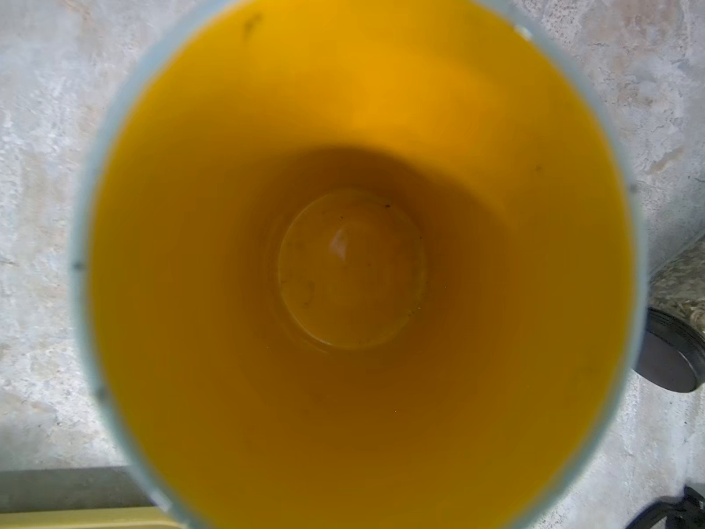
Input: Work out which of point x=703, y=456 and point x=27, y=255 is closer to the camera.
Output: point x=27, y=255
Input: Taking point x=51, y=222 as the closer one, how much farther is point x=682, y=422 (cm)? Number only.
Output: 3.8
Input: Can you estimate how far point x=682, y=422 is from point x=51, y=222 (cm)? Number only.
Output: 37.5
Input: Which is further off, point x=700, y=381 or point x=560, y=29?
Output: point x=560, y=29
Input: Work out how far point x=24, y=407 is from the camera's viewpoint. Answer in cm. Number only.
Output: 14.8
